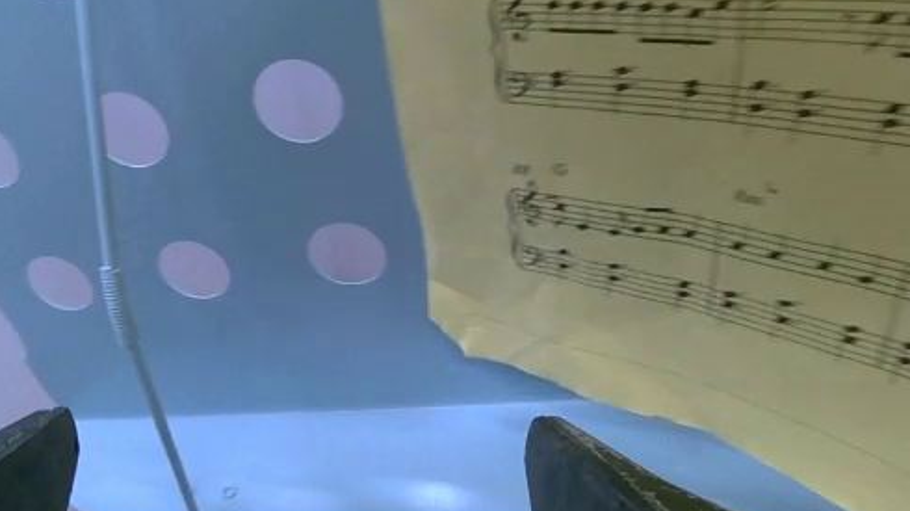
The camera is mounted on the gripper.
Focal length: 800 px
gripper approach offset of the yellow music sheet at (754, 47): 1.3in
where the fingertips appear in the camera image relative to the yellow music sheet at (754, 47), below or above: Below
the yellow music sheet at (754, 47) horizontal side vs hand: Right
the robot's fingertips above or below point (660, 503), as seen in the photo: Above
